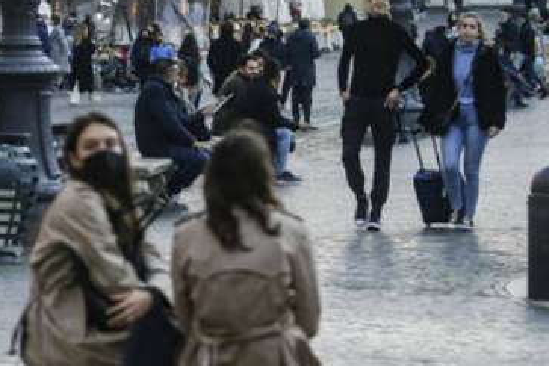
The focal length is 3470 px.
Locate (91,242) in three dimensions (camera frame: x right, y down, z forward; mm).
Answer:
(-570, 186, 10812)

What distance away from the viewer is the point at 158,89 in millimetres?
25599

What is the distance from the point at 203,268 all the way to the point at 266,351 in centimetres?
31

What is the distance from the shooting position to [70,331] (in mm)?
10803

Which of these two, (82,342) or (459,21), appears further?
(459,21)

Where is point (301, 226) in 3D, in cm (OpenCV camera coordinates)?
(8, 13, 1042)

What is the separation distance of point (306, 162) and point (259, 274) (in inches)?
953

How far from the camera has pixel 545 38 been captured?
73.7 meters

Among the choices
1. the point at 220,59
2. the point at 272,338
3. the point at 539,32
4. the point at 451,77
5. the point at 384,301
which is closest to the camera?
the point at 272,338

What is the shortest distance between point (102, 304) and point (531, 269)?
870cm

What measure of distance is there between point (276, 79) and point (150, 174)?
4.57 metres

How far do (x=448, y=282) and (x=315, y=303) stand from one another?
10.2m

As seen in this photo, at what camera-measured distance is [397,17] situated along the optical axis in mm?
42909

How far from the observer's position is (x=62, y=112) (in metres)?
47.9

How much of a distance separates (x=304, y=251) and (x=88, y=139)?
0.99 metres

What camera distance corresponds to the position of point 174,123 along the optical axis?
1007 inches

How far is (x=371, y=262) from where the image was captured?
21856 millimetres

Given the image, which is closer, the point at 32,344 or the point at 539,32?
the point at 32,344

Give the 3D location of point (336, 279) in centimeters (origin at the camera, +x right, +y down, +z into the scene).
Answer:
(37, 57, 2070)

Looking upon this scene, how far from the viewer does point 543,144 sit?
39.1m

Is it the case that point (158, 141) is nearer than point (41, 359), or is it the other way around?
point (41, 359)

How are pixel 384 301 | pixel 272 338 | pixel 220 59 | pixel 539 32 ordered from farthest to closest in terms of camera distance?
pixel 539 32 > pixel 220 59 > pixel 384 301 > pixel 272 338

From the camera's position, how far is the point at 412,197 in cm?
2824
